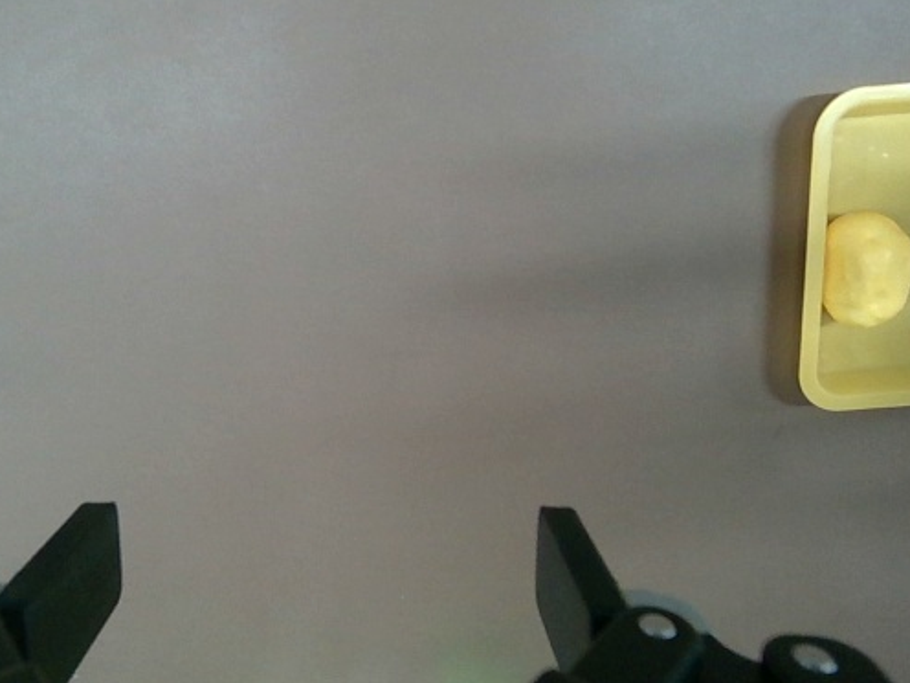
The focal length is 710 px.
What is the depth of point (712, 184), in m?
0.56
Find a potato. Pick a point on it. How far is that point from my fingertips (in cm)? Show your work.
Where the fingertips would meet: at (329, 552), depth ≈ 16.4 cm
Potato: at (868, 267), depth ≈ 54.4 cm
Forward = object depth - fingertip depth = 54.4 - 16.4 = 38.0 cm
Right of the fingertips ≈ 39.2 cm
Down from the fingertips ≈ -7.5 cm
Total distance = √(forward² + right² + down²) = √(38.0² + 39.2² + (-7.5)²) = 55.1 cm
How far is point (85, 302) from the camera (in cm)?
58.2
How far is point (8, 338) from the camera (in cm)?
58.9
